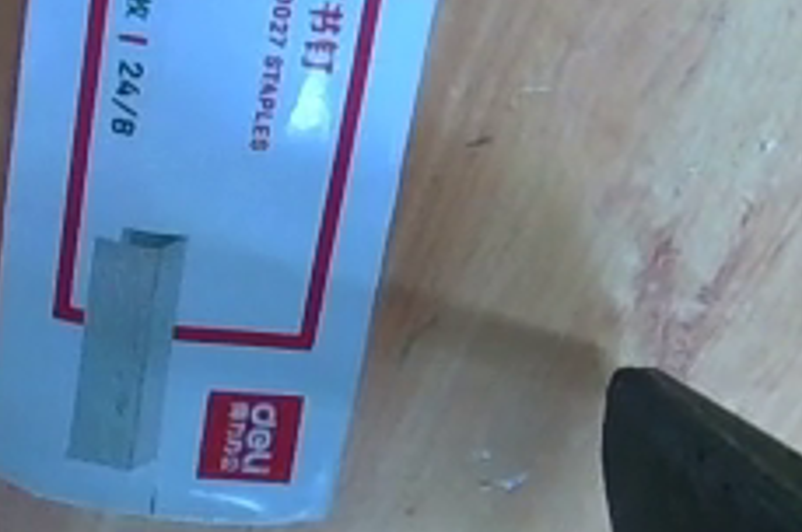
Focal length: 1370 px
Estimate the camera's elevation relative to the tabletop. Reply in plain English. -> The camera is 14.0 centimetres above the tabletop.
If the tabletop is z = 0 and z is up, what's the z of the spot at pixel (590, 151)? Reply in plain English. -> Measured up from the tabletop, the spot at pixel (590, 151) is at 0.0 centimetres.
